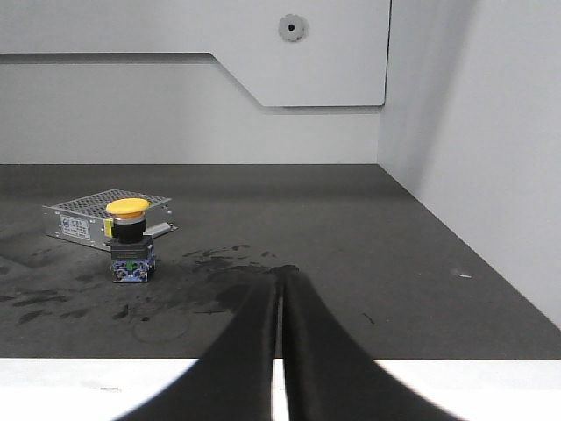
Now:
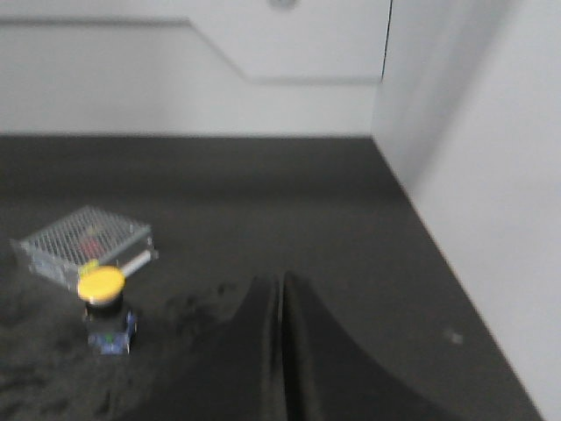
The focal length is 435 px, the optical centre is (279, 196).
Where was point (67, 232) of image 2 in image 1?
[94, 201]
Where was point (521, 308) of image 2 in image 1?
[521, 230]
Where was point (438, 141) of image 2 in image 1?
[437, 128]
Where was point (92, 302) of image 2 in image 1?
[118, 221]
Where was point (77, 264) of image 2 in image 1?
[103, 218]
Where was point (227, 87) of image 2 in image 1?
[243, 117]
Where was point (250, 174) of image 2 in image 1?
[263, 183]
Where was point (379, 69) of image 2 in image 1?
[382, 98]
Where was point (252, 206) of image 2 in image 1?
[265, 201]
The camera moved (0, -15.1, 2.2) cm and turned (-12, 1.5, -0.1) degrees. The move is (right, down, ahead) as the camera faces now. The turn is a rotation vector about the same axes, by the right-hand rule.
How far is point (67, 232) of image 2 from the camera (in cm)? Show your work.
Same point in image 1: (94, 201)
Lens distortion: small
Corrected for the turn = (94, 201) rotated by (12, -1.5, 0.1) degrees = (77, 108)
Shift in y = 108 - 232 = -124 px
Pixels from centre = 108 - 196 = -88 px
Depth = (focal length * move down - pixels from centre * move ahead) / shift = (435 * (-15.1) - (-88) * 2.2) / (-124) = (-6568.5 - (-193.6)) / (-124) = -6374.9 / (-124) = 51.4 cm
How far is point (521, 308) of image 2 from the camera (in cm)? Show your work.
Same point in image 1: (521, 230)
Lens distortion: small
Corrected for the turn = (521, 230) rotated by (12, -1.5, 0.1) degrees = (508, 139)
Shift in y = 139 - 308 = -169 px
Pixels from centre = 139 - 196 = -57 px
Depth = (focal length * move down - pixels from centre * move ahead) / shift = (435 * (-15.1) - (-57) * 2.2) / (-169) = (-6568.5 - (-125.4)) / (-169) = -6443.1 / (-169) = 38.1 cm
